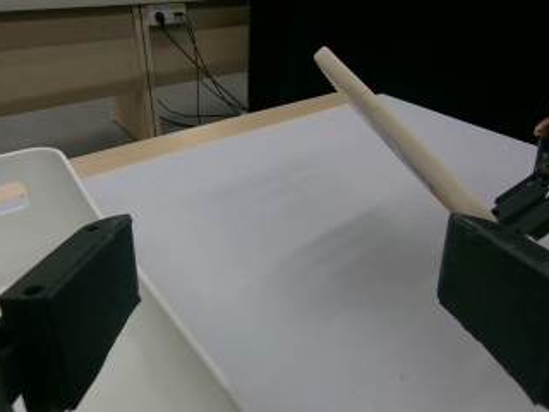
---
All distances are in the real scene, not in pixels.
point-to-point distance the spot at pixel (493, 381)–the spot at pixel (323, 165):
11 inches
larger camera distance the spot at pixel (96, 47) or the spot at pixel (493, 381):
the spot at pixel (96, 47)
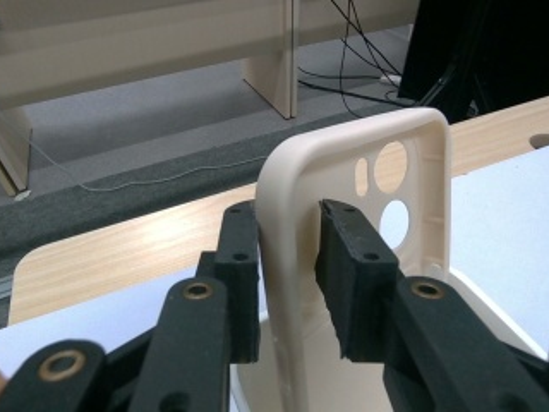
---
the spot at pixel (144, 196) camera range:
53 inches
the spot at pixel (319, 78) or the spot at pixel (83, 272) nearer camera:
the spot at pixel (83, 272)
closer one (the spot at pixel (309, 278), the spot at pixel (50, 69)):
the spot at pixel (309, 278)
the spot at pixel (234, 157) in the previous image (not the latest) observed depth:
18 inches
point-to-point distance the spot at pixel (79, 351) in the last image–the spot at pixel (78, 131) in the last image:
75 inches
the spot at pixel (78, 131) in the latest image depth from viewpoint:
67 inches
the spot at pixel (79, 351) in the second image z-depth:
2 inches
